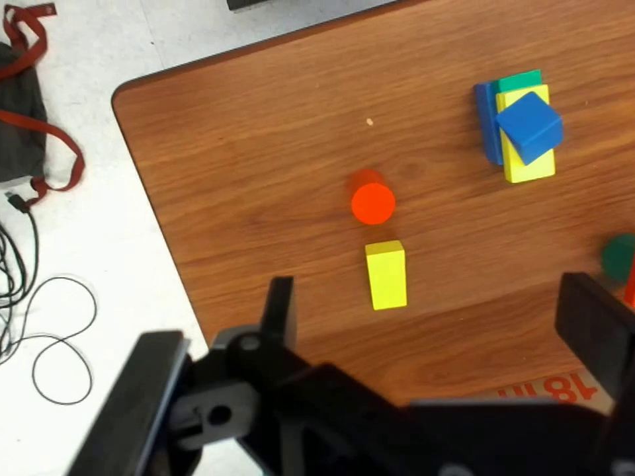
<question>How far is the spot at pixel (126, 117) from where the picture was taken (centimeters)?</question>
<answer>37.8 cm</answer>
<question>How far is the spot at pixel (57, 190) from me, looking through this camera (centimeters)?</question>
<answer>114.3 cm</answer>
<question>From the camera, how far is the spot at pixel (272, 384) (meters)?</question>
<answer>0.097 m</answer>
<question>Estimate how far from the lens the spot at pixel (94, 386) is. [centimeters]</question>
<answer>130.9 cm</answer>
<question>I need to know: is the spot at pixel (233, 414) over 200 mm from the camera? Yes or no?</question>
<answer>No</answer>
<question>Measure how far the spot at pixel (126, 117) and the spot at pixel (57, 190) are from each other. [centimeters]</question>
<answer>88.5 cm</answer>
